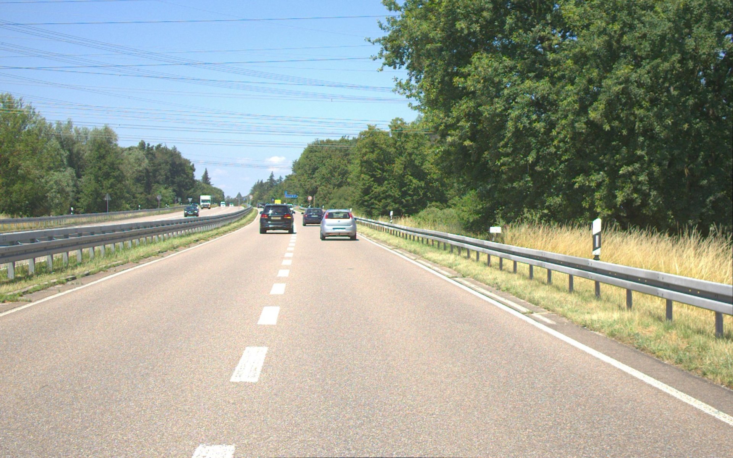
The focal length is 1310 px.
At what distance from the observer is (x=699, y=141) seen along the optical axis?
36.8 m

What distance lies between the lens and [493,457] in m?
8.08

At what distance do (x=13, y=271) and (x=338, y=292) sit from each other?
7585 millimetres

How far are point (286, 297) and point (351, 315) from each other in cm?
377

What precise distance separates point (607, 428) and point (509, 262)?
76.7ft

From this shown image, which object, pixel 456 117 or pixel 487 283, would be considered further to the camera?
pixel 456 117

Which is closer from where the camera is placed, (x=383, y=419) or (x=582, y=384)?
(x=383, y=419)

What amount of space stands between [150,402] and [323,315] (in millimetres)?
8510

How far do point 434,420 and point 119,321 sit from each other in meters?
8.77

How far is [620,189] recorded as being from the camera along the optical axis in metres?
38.0

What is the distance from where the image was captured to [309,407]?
10.1 meters

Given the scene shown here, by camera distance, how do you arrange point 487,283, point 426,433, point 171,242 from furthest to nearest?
point 171,242 > point 487,283 > point 426,433

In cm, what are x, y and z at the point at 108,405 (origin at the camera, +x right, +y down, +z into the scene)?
(-197, 139, 1010)

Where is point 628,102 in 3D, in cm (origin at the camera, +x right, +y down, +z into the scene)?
(750, -344, 3711)

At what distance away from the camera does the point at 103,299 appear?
21.7 meters

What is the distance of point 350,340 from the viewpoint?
1523 centimetres

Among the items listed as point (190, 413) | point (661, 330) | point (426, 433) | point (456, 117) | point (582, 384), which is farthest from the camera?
point (456, 117)

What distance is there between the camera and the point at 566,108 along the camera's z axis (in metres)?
43.0

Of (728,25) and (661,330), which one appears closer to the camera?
(661,330)

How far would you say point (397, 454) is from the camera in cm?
818

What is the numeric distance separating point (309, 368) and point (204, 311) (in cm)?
705

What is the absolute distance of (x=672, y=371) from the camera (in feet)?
41.0

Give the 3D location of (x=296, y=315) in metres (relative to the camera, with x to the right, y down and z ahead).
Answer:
(-0.97, 1.29, 18.73)
